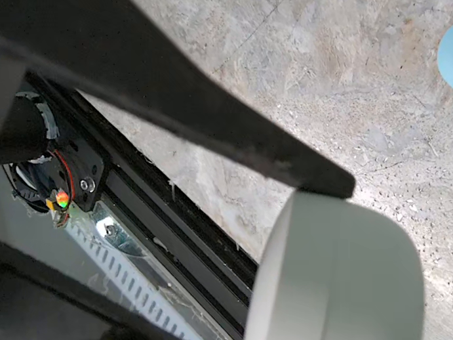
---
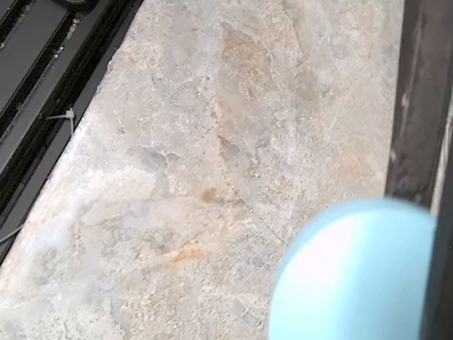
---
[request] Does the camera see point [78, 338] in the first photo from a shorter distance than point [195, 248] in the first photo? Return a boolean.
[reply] true
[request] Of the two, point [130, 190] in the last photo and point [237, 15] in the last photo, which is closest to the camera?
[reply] Of point [130, 190] in the last photo and point [237, 15] in the last photo, the one in front from the camera's view is point [130, 190] in the last photo.
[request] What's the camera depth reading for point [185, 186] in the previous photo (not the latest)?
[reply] Along the camera's viewing axis, point [185, 186] in the previous photo (not the latest) is 438 mm out.
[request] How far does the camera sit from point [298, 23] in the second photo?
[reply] The z-distance from the camera to point [298, 23] in the second photo is 393 mm.
